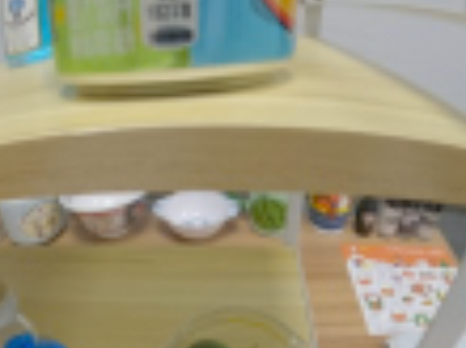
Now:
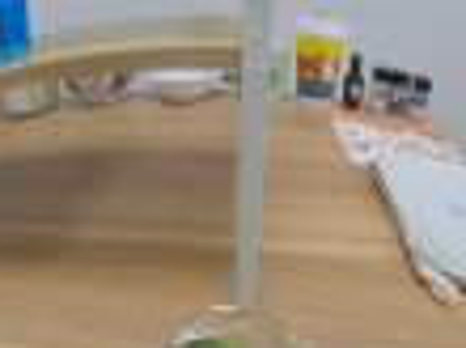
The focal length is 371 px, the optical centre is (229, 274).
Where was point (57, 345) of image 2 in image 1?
out of view
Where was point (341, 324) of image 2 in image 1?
out of view
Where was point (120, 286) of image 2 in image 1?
out of view
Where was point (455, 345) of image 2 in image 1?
out of view
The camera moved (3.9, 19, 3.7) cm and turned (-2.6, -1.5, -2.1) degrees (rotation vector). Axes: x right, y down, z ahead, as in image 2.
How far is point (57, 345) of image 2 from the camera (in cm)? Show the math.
Match in image 1: out of view, so can't triangulate
Depth by eye ≈ 21.3 cm
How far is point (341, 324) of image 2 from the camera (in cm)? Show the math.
Match in image 1: out of view, so can't triangulate
Depth by eye ≈ 23.0 cm
